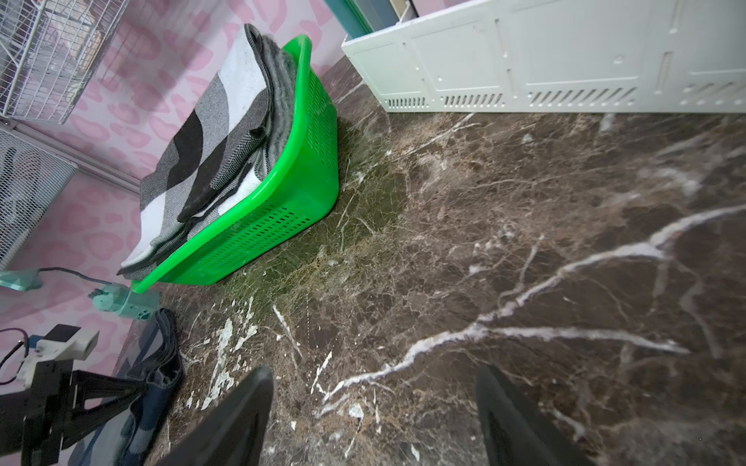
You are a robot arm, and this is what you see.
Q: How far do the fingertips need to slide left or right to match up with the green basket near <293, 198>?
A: left 3.2 inches
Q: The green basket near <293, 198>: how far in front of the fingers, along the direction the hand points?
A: 7.7 inches
